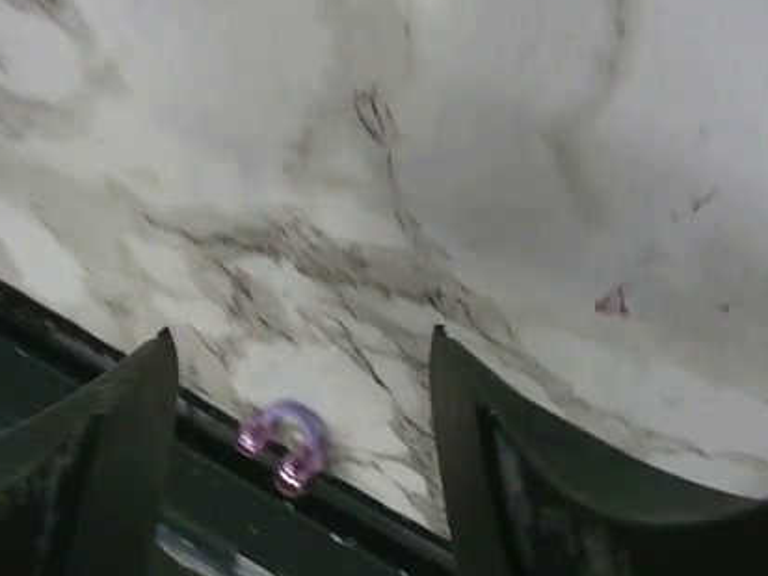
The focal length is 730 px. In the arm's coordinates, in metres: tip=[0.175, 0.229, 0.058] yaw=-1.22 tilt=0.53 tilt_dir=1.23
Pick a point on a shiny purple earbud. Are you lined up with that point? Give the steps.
Shiny purple earbud: pixel (304, 461)
Going straight down, the gripper lands at: (379, 250)
Offset right in the image ≈ -0.022 m
Offset up in the image ≈ -0.081 m
Image right, in the arm's axes = (cos(yaw), sin(yaw)) = (cos(-1.22), sin(-1.22)) = (0.344, -0.939)
Image up, in the arm's axes = (-sin(yaw), cos(yaw)) = (0.939, 0.344)
Move = offset right × image right + offset up × image up = -0.022 × (0.344, -0.939) + (-0.081) × (0.939, 0.344) = (-0.084, -0.007) m
New position = tip + move = (0.175, 0.229) + (-0.084, -0.007) = (0.091, 0.222) m
Length of the move = √((-0.084)² + (-0.007)²) = 0.084 m
Lined up (within 0.02 m)? 0.084 ≥ 0.02, so no
